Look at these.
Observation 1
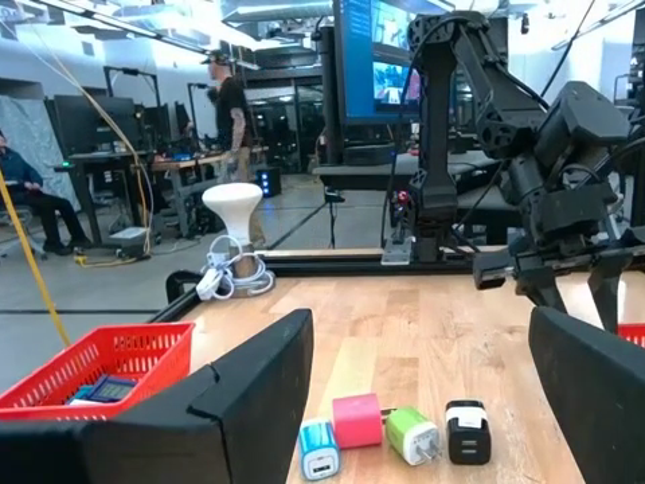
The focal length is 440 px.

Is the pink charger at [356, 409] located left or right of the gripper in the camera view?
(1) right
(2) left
2
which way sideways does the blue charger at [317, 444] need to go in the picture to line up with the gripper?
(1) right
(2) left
1
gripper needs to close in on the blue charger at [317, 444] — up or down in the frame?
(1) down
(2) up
1
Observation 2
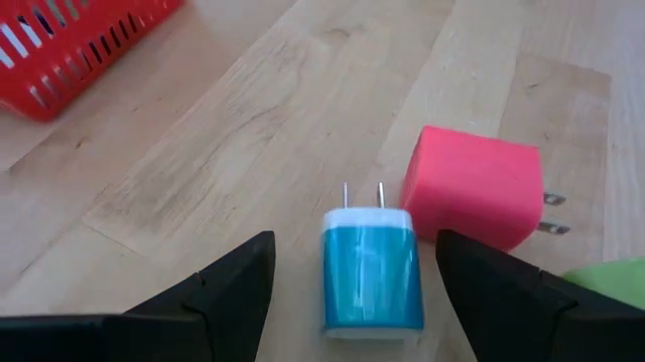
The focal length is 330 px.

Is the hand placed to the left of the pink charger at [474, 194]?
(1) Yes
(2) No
1
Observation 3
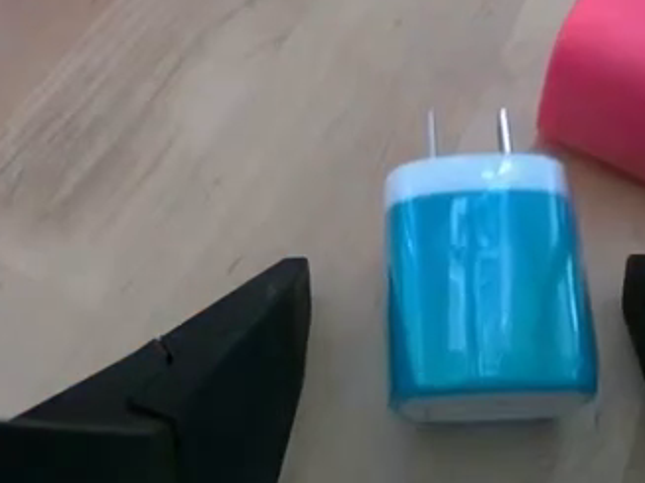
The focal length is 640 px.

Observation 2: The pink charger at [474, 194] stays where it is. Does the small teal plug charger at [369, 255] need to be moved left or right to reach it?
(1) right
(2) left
1
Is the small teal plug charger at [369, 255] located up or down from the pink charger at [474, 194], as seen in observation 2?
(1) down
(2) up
1
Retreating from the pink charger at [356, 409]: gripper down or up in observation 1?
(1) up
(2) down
1
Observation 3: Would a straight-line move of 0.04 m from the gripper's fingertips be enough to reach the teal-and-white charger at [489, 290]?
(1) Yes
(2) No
1
